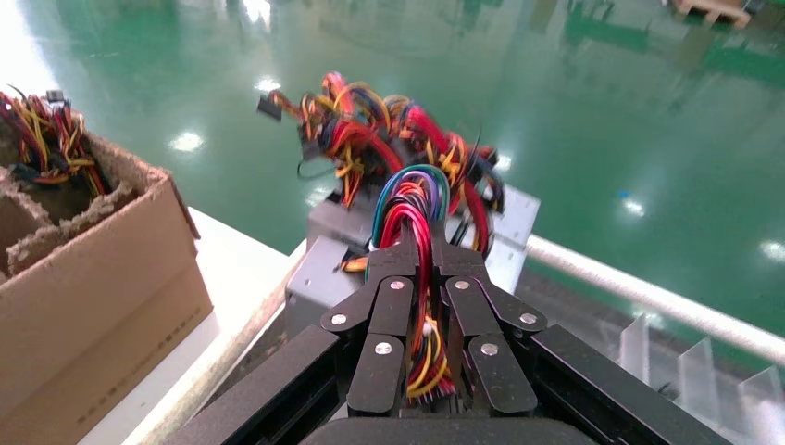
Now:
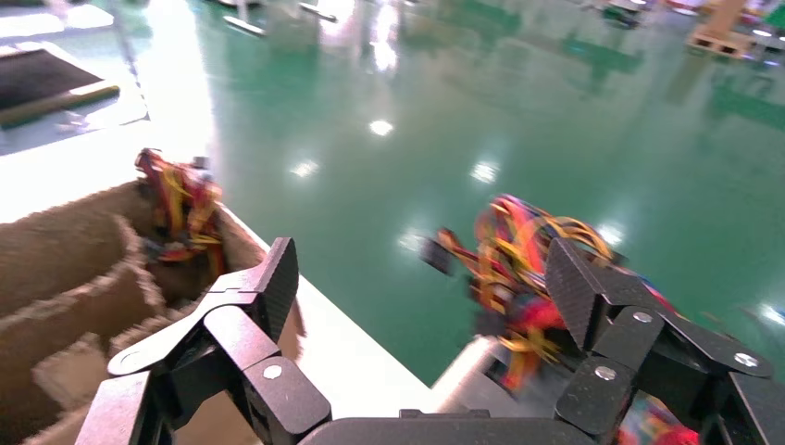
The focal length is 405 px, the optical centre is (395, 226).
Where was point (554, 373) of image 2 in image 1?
[378, 193]
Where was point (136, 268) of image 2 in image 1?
[11, 192]
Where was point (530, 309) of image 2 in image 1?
[336, 130]
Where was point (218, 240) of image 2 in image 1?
[92, 161]
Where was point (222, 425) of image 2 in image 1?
[132, 317]
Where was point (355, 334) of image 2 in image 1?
[252, 245]
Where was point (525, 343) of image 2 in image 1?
[346, 166]
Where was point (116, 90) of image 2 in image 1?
out of view
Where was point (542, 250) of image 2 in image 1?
[355, 104]
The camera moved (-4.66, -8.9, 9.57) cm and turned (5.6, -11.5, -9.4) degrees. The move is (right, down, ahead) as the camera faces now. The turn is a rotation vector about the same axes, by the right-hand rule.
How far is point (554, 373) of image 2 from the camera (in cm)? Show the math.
Match in image 1: (378, 193)
Lens distortion: small
Corrected for the turn = (378, 193) rotated by (-5.6, 11.5, 9.4) degrees = (462, 237)
Disparity in y = 237 - 373 = -136 px
Pixels from centre = 237 - 226 = 11 px
Depth = (focal length * move down - pixels from centre * move ahead) / disparity = (405 * (-8.9) - 11 * 9.57) / (-136) = (-3604.5 - 105.27) / (-136) = -3709.77 / (-136) = 27.3 cm
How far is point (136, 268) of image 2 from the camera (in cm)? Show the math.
Match in image 1: (11, 192)
Lens distortion: small
Corrected for the turn = (11, 192) rotated by (-5.6, 11.5, 9.4) degrees = (150, 187)
Disparity in y = 187 - 268 = -81 px
Pixels from centre = 187 - 226 = -39 px
Depth = (focal length * move down - pixels from centre * move ahead) / disparity = (405 * (-8.9) - (-39) * 9.57) / (-81) = (-3604.5 - (-373.23)) / (-81) = -3231.27 / (-81) = 39.9 cm
